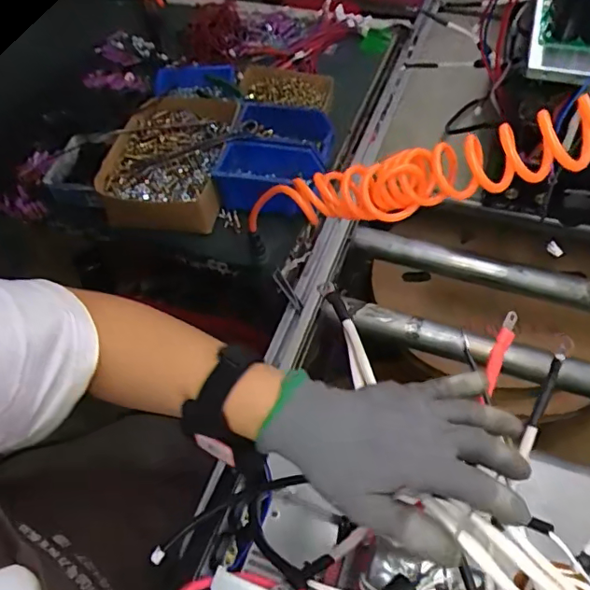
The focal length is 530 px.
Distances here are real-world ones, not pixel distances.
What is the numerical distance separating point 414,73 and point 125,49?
0.56 meters

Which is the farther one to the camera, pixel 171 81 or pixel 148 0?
pixel 148 0

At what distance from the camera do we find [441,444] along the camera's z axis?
1.110 feet

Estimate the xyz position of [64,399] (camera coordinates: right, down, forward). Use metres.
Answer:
(-0.148, 0.067, 0.339)

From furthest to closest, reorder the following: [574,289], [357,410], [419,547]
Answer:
[574,289] → [357,410] → [419,547]

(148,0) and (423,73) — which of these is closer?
(423,73)

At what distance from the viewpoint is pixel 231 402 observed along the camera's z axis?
347mm

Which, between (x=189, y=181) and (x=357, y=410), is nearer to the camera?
(x=357, y=410)

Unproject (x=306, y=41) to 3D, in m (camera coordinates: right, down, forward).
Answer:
(0.024, -0.524, 1.091)

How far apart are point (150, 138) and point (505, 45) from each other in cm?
58.3

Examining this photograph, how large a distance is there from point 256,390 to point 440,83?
2.759 feet

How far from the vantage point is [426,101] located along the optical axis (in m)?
0.99

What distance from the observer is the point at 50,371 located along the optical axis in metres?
0.33

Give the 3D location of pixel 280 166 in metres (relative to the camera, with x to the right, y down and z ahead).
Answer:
(-0.023, -0.206, 0.849)

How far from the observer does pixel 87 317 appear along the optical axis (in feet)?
1.13

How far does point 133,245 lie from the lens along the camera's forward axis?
876mm

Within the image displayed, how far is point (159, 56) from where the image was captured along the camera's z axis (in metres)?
1.02

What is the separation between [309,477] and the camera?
1.110 feet

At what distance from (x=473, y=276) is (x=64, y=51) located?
2.829ft

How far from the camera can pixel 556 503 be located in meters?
0.61

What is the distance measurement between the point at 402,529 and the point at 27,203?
30.10 inches

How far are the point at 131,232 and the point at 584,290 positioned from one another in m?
0.70

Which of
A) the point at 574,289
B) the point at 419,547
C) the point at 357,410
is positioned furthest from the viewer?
the point at 574,289
